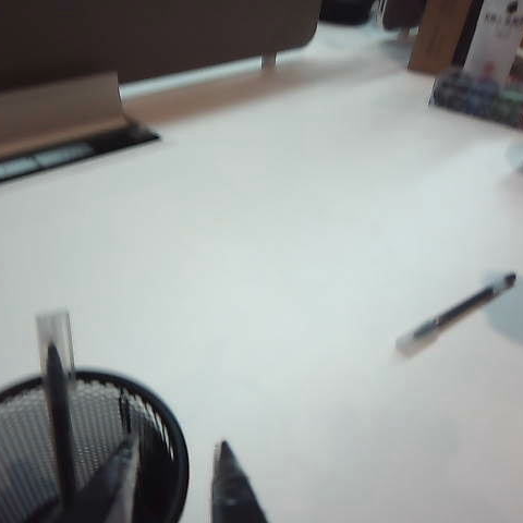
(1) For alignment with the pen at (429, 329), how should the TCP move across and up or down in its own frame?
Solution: 6.3 inches to the right / 5.6 inches down.
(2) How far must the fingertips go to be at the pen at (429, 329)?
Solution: Around 12.4 inches.
